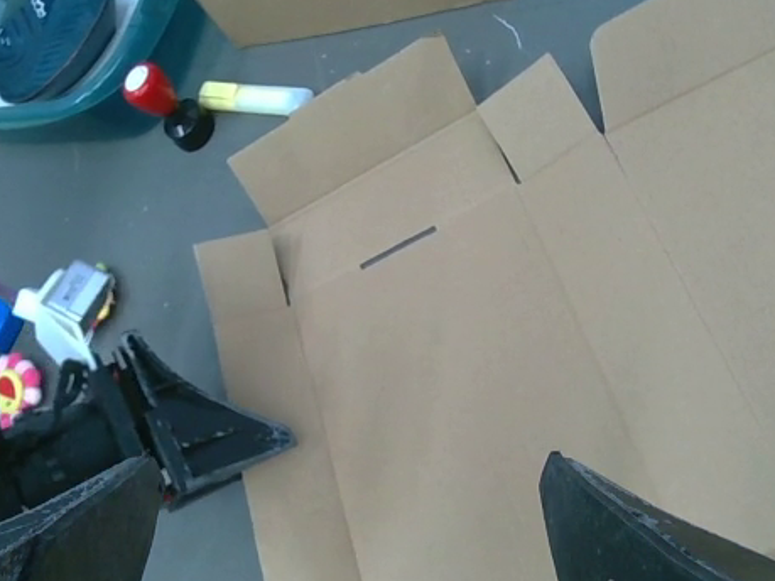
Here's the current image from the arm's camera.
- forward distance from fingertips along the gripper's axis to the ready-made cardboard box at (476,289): 23.8 cm
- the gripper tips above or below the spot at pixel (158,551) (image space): above
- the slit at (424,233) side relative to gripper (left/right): right
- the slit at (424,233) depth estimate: 45.6 cm
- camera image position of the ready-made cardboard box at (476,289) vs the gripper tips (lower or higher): higher
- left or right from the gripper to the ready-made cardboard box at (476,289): right
